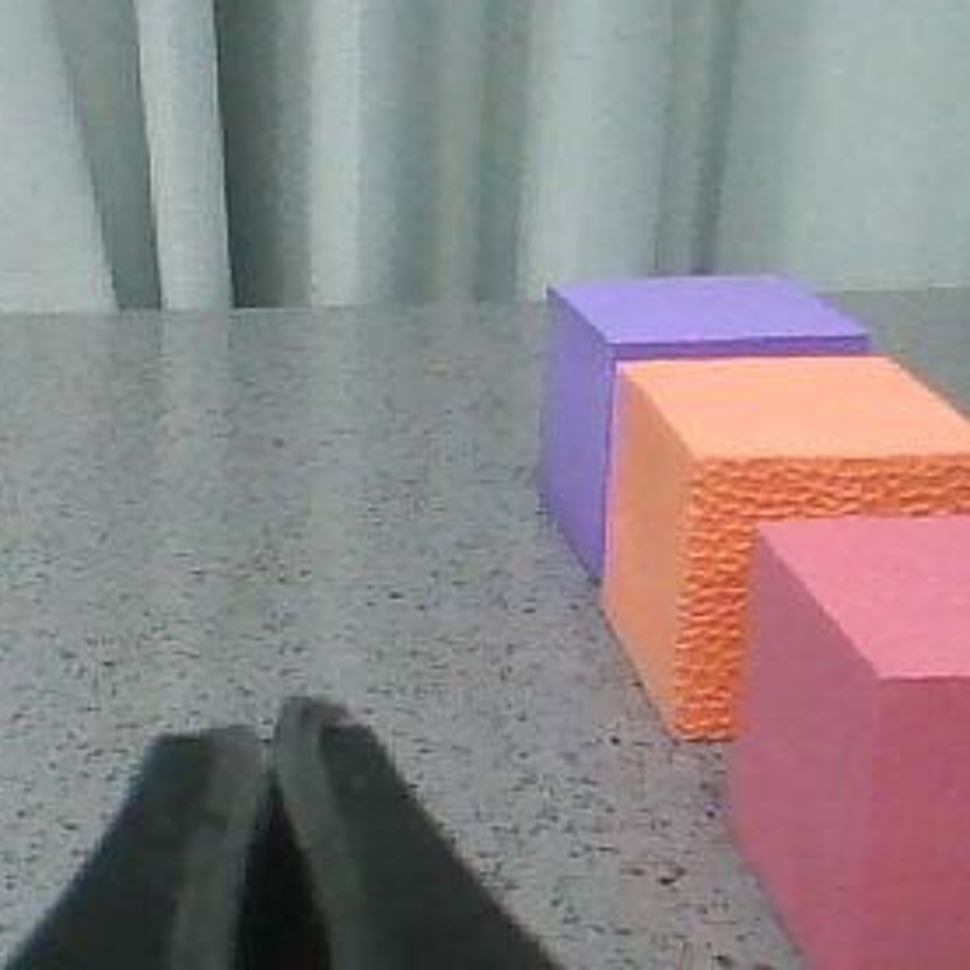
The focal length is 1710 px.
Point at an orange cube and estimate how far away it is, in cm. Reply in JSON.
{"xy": [726, 442], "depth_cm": 32.7}
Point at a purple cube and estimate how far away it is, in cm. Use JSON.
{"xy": [611, 320], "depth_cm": 41.5}
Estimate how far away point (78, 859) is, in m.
0.301
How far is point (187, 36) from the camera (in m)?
0.637
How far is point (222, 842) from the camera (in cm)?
9.7
